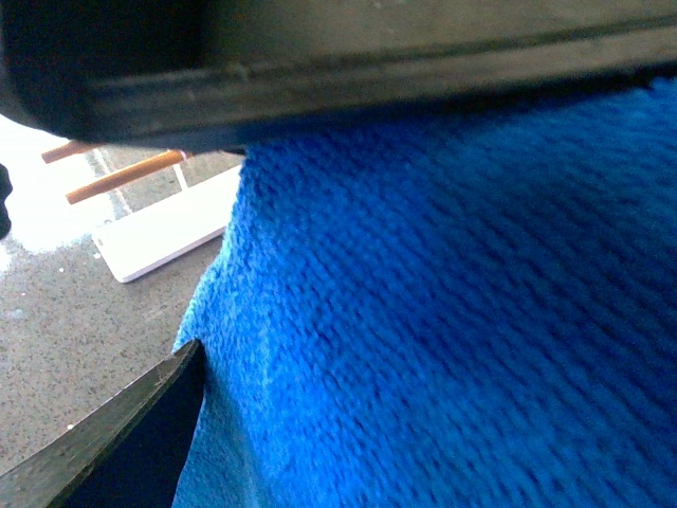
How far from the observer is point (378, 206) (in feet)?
0.205

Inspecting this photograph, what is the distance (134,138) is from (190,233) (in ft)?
1.635

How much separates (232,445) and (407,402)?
1.88 inches

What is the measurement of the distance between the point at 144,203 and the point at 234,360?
0.568 metres

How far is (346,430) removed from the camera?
6.5cm

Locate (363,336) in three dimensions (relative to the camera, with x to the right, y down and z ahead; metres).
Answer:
(0.004, 0.011, 0.063)

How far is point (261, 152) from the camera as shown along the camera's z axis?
7.1 centimetres

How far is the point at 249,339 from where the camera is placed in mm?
81

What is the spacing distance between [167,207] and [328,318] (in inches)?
21.83

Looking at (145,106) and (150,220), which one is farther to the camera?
(150,220)

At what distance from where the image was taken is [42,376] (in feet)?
1.286

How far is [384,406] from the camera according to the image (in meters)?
0.062

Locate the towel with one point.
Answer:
(445, 316)

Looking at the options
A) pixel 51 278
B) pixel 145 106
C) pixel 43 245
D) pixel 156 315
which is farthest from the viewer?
pixel 43 245

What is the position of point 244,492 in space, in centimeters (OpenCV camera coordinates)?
(-2.0, 5.0, 8.9)

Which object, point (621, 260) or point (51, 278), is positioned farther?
point (51, 278)

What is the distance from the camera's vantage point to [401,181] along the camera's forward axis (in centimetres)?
6.1

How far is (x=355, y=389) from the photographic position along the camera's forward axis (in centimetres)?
6.4
